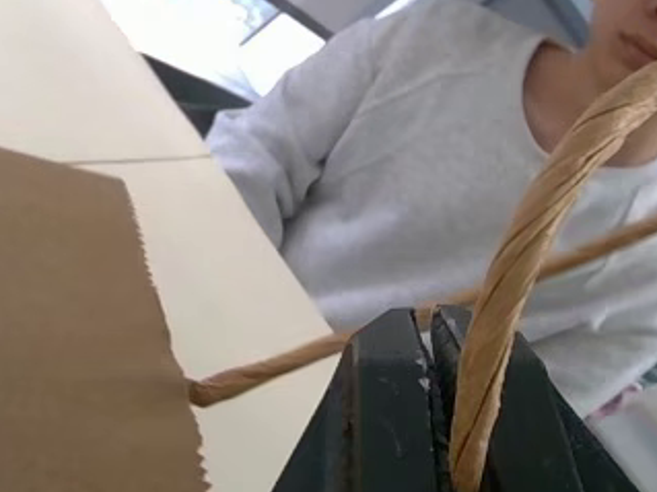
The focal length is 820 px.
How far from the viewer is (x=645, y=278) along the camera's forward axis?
0.756 meters

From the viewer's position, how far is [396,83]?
2.701 ft

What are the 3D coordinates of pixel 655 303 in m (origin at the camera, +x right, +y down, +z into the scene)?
(0.311, 0.055, 0.761)

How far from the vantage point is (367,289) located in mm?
841

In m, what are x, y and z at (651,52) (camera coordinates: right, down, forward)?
(0.269, -0.161, 0.674)

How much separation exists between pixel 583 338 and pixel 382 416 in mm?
746

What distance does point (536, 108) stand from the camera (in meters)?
0.764

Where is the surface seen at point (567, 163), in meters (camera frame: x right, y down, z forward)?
(0.020, -0.007, 0.067)

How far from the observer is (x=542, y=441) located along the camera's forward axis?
0.212 ft

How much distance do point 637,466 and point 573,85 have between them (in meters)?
0.621

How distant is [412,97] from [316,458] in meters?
0.771

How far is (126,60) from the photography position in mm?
627

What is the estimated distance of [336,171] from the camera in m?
0.876

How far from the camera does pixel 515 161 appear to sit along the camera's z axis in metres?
0.763

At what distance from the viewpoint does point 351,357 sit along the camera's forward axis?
3.05 inches
